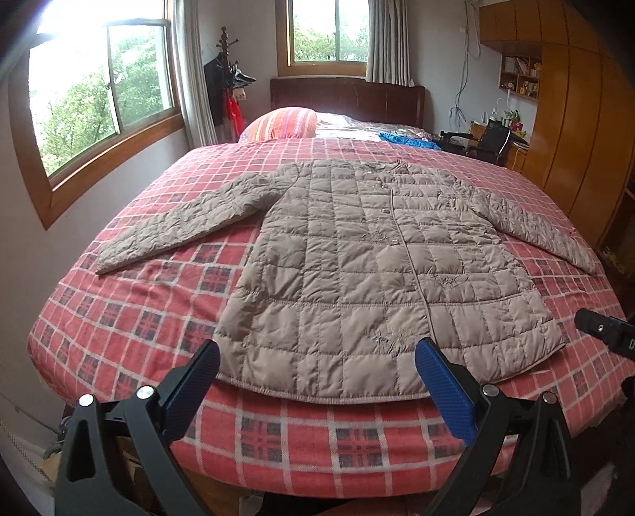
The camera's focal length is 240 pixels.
### Find the distance between the bed at pixel 119,318 and the camera.
About 28.6 cm.

### Compared with the striped pillow at pixel 282,123, is the coat stand at pixel 228,79 farther from the camera?
Yes.

### Distance of the dark wooden headboard at pixel 349,99 from the lens?
About 225.3 cm.

### Is the surface at 435,335 nearer to the camera than the surface at 318,400, or the other way round?
The surface at 318,400.

